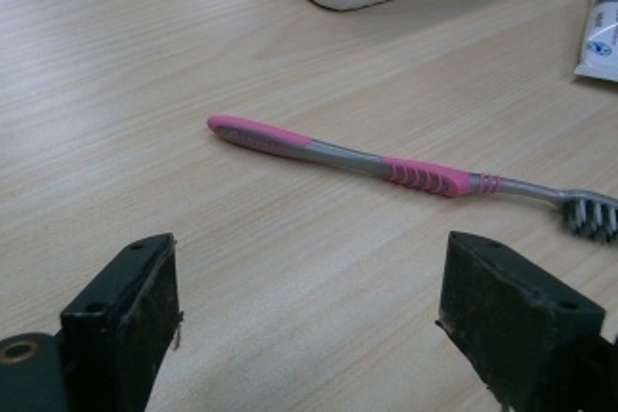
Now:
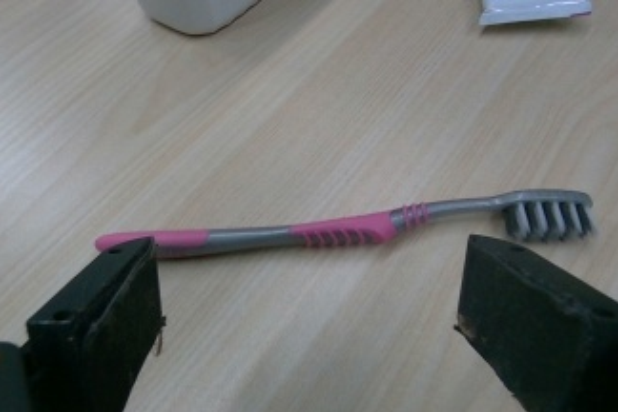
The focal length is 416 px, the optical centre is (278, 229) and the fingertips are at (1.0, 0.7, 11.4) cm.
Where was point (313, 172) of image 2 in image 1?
[407, 132]
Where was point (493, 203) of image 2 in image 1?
[557, 194]
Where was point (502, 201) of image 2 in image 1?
[566, 195]
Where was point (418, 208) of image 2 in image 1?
[493, 179]
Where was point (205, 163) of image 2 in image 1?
[313, 98]
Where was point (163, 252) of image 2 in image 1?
[264, 145]
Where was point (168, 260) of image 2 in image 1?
[266, 154]
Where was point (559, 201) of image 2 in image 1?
[616, 208]
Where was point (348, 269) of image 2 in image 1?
[415, 210]
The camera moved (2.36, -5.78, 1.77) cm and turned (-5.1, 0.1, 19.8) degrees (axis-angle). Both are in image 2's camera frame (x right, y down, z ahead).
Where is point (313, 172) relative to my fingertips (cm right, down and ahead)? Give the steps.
Match in image 1: (407, 132)
Lens distortion: small
Corrected for the turn = (407, 132) rotated by (5.1, -0.1, -19.8) degrees = (362, 53)
Shift in y = 53 - 172 = -119 px
Pixels from centre = 53 - 229 = -176 px
Depth = (focal length × move down - pixels from centre × move ahead) / shift = (416 × (-5.78) - (-176) × 1.77) / (-119) = (-2404.48 - (-311.52)) / (-119) = -2092.96 / (-119) = 17.6 cm
Right of the camera = (x - centre x) × depth / focal length = (313 - 278) × 17.6 / 416 = 1.5 cm
Down from the camera = (y - centre y) × depth / focal length = (172 - 229) × 17.6 / 416 = -2.4 cm
Offset = (right, down, depth) - fingertips = (1.5, -2.4, 17.6) - (1.0, 0.7, 11.4) = (0.5, -3.1, 6.2) cm
Between the fingers? no
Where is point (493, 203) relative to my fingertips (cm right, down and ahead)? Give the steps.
Match in image 1: (557, 194)
Lens distortion: small
Corrected for the turn = (557, 194) rotated by (5.1, -0.1, -19.8) degrees = (527, 62)
Shift in y = 62 - 203 = -141 px
Pixels from centre = 62 - 229 = -167 px
Depth = (focal length × move down - pixels from centre × move ahead) / shift = (416 × (-5.78) - (-167) × 1.77) / (-141) = (-2404.48 - (-295.59)) / (-141) = -2108.89 / (-141) = 15.0 cm
Right of the camera = (x - centre x) × depth / focal length = (493 - 278) × 15.0 / 416 = 7.8 cm
Down from the camera = (y - centre y) × depth / focal length = (203 - 229) × 15.0 / 416 = -0.9 cm
Offset = (right, down, depth) - fingertips = (7.8, -0.9, 15.0) - (1.0, 0.7, 11.4) = (6.8, -1.6, 3.6) cm
Between the fingers? no
